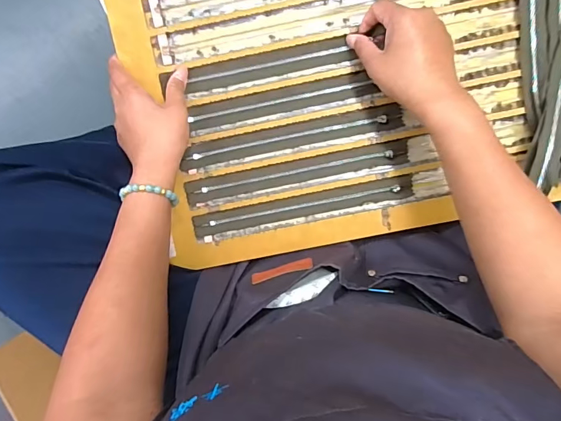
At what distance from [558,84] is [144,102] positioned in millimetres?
438

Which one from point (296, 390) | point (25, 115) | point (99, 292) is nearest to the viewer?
point (296, 390)

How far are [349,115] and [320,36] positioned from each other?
3.63 inches

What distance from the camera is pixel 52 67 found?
1.039 metres

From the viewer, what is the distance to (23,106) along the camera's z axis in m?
1.052

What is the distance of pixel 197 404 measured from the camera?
0.792 ft

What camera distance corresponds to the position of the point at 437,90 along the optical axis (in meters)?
0.367

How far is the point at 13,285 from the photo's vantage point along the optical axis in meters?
0.392

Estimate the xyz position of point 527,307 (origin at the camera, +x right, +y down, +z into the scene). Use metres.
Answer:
(0.198, 0.078, 0.321)

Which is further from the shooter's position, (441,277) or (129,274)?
(441,277)

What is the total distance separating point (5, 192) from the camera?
0.383 m

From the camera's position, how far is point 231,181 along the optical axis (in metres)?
0.465

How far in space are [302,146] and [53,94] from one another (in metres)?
0.878

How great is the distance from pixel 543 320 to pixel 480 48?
296mm

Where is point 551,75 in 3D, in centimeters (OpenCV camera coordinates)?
(29.2, -14.5, 43.1)

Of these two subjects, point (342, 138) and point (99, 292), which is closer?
point (99, 292)

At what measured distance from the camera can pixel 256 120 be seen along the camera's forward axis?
45.7 cm

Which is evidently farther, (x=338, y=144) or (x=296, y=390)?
(x=338, y=144)

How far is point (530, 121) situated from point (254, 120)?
307 mm

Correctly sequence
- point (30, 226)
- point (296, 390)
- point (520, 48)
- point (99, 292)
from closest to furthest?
point (296, 390)
point (99, 292)
point (30, 226)
point (520, 48)

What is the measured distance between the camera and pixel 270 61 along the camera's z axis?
1.478 ft

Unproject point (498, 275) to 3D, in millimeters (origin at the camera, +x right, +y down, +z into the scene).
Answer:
(185, 55, 340)

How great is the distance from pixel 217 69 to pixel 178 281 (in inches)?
9.62
